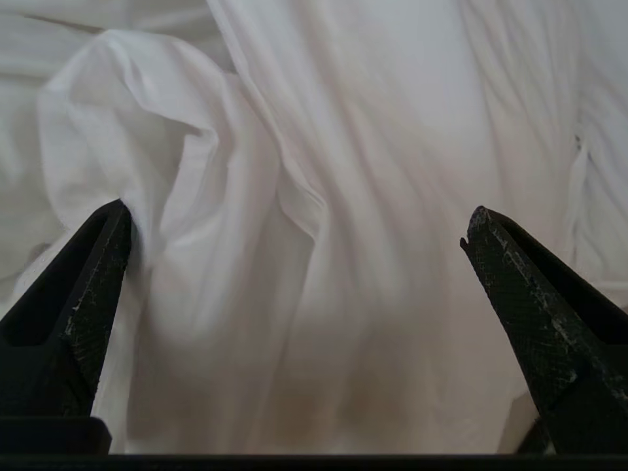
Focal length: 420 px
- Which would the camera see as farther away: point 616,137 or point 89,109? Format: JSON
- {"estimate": "point 616,137"}
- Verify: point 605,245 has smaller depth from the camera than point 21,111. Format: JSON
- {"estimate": false}
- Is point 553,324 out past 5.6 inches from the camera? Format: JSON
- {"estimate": false}
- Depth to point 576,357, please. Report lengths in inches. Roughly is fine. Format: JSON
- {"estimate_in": 3}
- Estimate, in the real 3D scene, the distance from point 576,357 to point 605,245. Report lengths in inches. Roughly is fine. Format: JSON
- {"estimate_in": 18}
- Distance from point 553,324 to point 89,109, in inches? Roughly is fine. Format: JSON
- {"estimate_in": 5}
